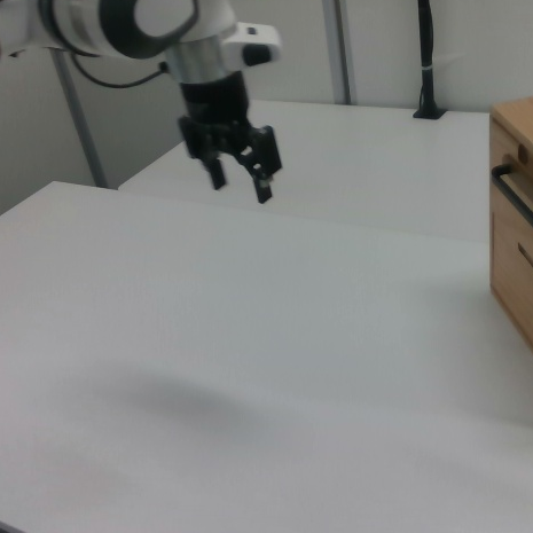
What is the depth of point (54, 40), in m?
0.718
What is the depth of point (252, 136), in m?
0.813
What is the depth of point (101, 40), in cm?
66.7
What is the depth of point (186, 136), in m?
0.894
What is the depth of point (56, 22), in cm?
69.0
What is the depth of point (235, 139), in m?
0.836
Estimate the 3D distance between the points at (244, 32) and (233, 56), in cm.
3.5
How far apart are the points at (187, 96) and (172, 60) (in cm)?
4.9
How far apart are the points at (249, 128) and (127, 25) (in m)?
0.208
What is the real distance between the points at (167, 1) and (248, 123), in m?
0.190
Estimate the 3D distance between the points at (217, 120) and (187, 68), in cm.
7.1
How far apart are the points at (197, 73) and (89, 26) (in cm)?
13.5
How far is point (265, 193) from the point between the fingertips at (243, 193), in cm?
5.2
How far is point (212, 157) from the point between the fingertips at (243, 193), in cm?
6.1
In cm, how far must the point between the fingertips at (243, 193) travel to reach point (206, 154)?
7.1
